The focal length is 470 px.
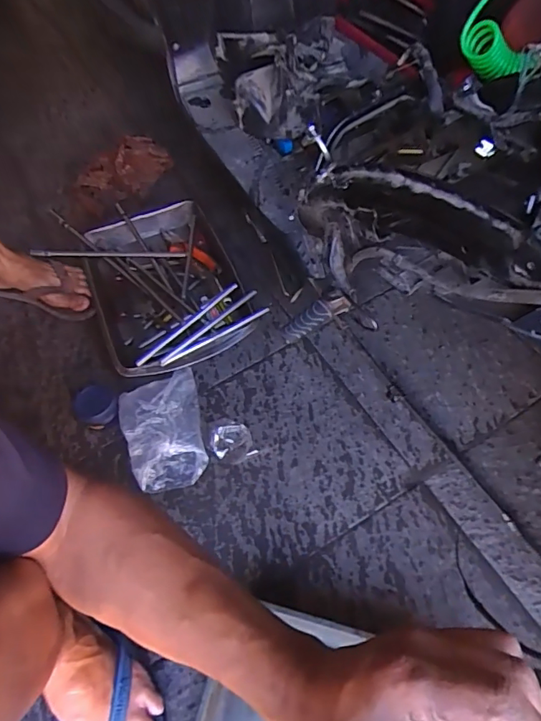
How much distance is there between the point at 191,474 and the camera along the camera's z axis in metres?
0.695

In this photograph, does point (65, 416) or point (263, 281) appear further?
point (263, 281)

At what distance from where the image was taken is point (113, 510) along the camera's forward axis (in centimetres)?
35.4

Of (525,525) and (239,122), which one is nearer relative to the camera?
(525,525)

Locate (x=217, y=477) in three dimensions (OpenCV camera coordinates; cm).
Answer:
(-7.8, 17.2, 69.4)

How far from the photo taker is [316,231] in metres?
0.740

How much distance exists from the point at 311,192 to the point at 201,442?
1.318ft

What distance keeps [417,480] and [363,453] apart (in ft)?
0.274

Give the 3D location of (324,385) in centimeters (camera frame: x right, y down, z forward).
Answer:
(8.7, 4.0, 75.9)

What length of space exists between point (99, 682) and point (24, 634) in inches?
11.66

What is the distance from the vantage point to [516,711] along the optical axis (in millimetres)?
203

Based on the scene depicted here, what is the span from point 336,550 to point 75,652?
32.9cm

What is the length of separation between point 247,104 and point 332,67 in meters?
0.164

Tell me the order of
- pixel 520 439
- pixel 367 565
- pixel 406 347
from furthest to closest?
pixel 406 347
pixel 520 439
pixel 367 565

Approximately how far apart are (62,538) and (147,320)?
0.516 metres

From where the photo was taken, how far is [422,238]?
1.752 ft

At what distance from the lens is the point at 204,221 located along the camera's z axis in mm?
919

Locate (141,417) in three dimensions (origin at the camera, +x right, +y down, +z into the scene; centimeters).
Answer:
(-19.2, 8.5, 70.4)

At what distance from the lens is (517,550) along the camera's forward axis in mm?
626

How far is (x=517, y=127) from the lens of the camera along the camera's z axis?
636 millimetres

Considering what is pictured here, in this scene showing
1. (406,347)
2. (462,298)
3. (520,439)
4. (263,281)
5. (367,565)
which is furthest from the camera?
(263,281)

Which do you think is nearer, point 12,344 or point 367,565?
point 367,565

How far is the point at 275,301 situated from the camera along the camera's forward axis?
0.846 meters
